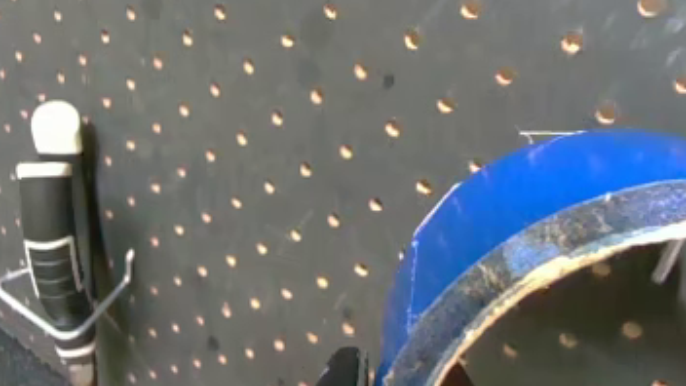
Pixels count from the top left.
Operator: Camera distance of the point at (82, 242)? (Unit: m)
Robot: Roughly 0.269 m from the viewpoint.
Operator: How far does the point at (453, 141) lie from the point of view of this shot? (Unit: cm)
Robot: That's 17.3 cm.
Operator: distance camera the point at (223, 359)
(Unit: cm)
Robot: It's roughly 27.6 cm from the lens.
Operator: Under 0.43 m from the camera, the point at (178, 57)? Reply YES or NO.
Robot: YES.
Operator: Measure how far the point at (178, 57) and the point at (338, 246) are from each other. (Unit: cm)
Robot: Straight line: 8.4 cm.
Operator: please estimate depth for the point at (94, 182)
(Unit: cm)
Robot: 27.4 cm from the camera.
